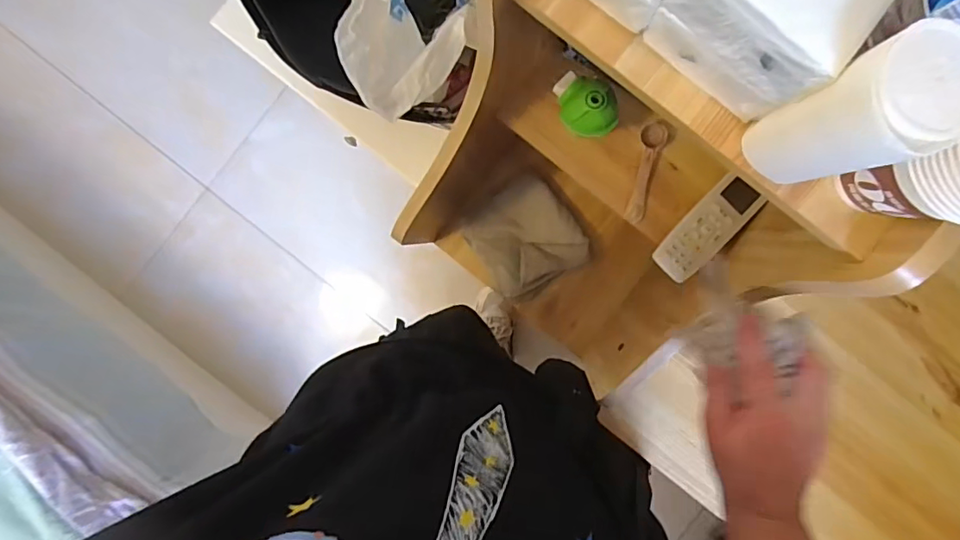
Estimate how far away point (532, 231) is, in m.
0.805
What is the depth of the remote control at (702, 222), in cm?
57.5
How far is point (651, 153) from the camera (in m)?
0.585
